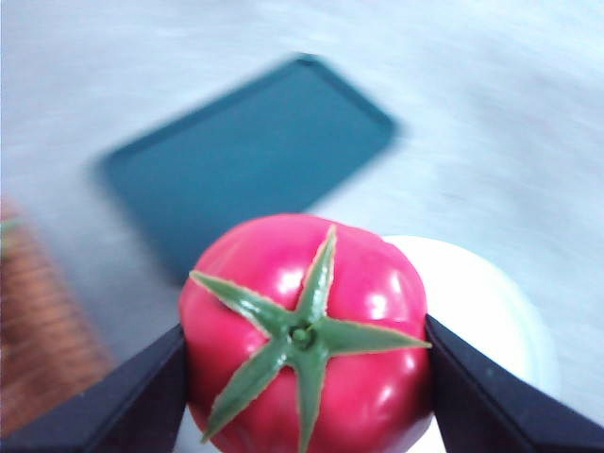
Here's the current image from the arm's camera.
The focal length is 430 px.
point (x=540, y=310) depth estimate: 36 cm.
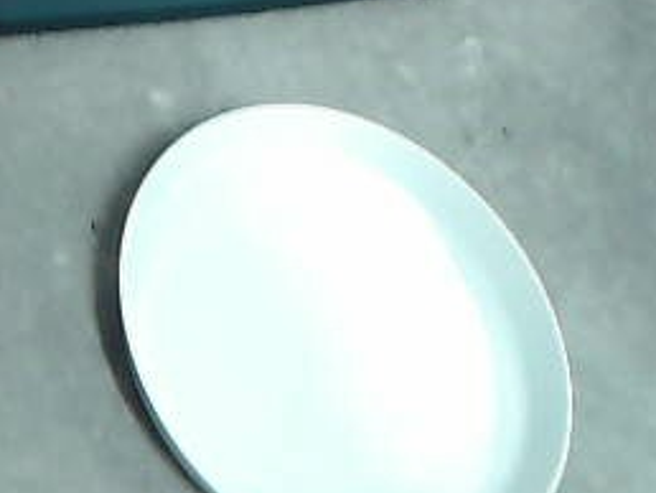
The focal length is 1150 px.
point (x=448, y=369) depth estimate: 45 cm.
